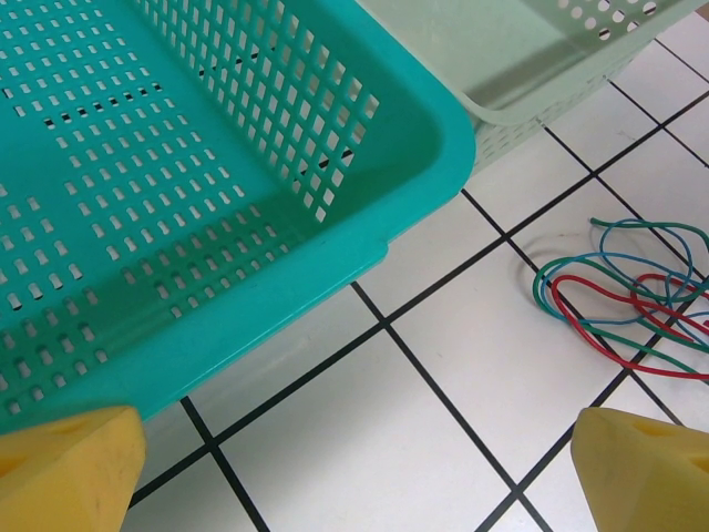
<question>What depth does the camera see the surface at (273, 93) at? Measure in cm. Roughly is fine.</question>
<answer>I'd estimate 21 centimeters.</answer>
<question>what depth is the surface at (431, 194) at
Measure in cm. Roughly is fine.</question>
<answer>Around 14 centimeters.</answer>
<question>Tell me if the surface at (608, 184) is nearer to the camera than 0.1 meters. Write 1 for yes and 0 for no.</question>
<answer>0</answer>
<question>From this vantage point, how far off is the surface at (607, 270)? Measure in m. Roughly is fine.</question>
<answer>It's 0.27 meters away.</answer>
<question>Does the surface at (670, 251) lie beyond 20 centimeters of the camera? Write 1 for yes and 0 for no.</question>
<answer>1</answer>
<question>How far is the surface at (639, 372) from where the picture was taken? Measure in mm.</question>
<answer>243 millimeters or so.</answer>
